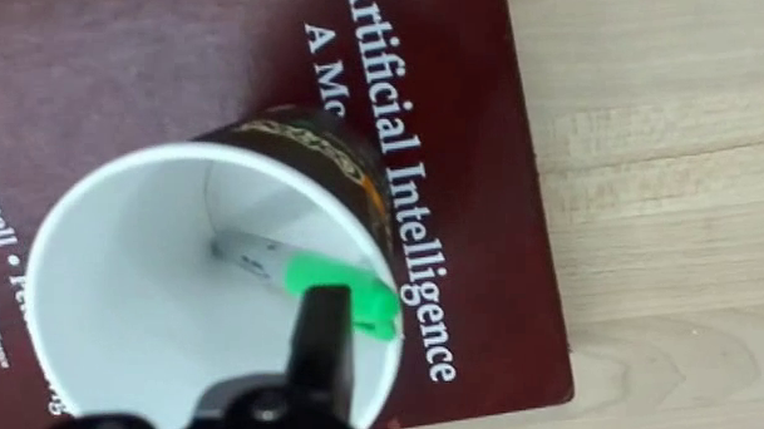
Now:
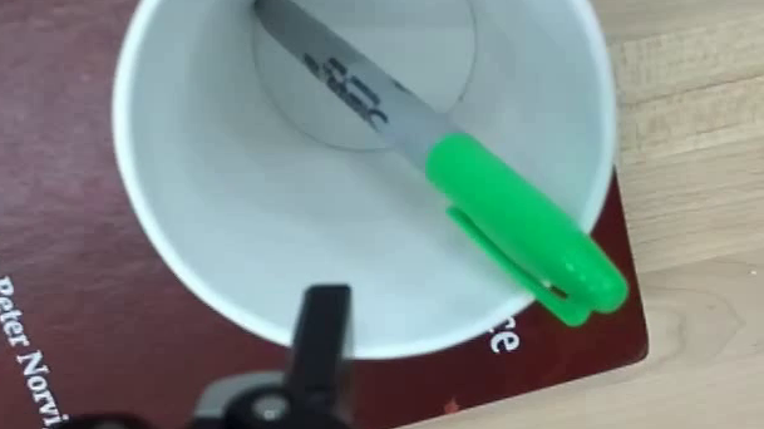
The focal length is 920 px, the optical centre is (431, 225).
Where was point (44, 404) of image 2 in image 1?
[52, 384]
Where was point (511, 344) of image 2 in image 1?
[448, 375]
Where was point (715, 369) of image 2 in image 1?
[655, 417]
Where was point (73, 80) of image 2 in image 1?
[86, 119]
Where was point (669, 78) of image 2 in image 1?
[617, 148]
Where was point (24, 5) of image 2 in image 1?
[50, 55]
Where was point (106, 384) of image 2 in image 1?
hidden
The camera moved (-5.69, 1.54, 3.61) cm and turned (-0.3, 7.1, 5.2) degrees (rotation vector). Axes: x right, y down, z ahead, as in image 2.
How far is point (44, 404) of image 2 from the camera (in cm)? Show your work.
Match in image 1: (52, 384)
Lens distortion: small
Without the rotation = (52, 384) rotated by (0.3, -7.1, -5.2) degrees = (-71, 430)
Shift in x = -71 - 44 = -115 px
Pixels from centre = -71 - 431 = -502 px
Depth = (focal length * move right - pixels from centre * move ahead) / shift = (920 * (-5.69) - (-502) * 3.61) / (-115) = (-5234.8 - (-1812.22)) / (-115) = -3422.58 / (-115) = 29.8 cm
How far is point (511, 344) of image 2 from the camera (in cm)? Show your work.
Match in image 1: (448, 375)
Lens distortion: small
Without the rotation = (448, 375) rotated by (0.3, -7.1, -5.2) degrees = (347, 374)
Shift in x = 347 - 511 = -164 px
Pixels from centre = 347 - 431 = -84 px
Depth = (focal length * move right - pixels from centre * move ahead) / shift = (920 * (-5.69) - (-84) * 3.61) / (-164) = (-5234.8 - (-303.24)) / (-164) = -4931.56 / (-164) = 30.1 cm
